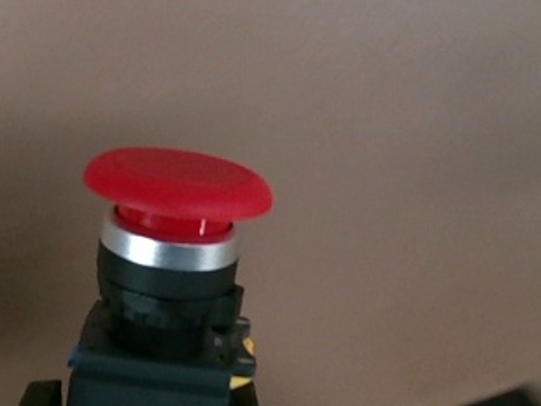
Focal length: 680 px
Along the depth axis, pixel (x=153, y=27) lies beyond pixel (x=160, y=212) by 237 millimetres.
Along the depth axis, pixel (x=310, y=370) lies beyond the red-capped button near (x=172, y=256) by 293 millimetres.
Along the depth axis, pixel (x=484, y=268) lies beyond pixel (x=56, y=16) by 59 millimetres.
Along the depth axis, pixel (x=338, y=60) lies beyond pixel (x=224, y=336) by 233 millimetres.
